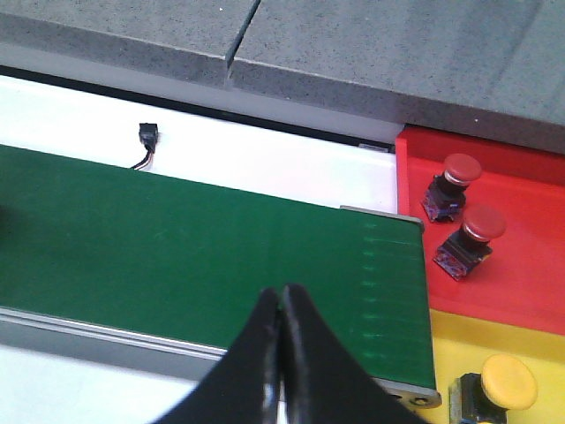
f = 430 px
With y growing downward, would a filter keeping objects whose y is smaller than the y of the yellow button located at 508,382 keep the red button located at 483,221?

Yes

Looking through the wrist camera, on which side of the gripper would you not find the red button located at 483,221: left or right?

Left

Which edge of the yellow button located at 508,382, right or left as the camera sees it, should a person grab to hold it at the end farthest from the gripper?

Right

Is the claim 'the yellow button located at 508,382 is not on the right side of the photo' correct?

No

